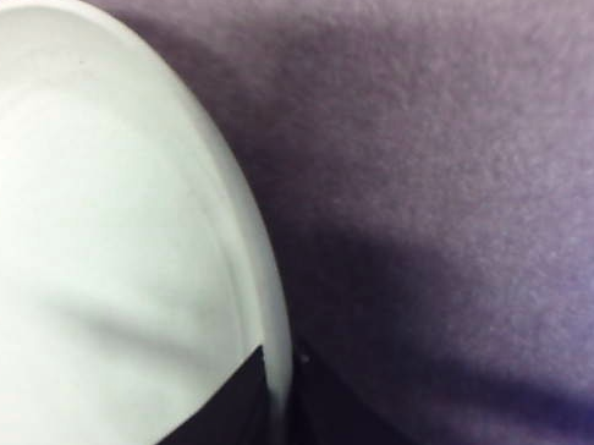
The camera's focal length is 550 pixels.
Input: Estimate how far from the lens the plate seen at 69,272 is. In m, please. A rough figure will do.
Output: 0.18 m
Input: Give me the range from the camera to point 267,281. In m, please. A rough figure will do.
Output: 0.12 m
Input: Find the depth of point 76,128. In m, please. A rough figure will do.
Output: 0.17 m
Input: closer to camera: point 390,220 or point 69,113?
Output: point 390,220
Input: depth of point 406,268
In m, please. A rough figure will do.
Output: 0.14 m
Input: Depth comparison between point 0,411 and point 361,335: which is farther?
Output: point 0,411
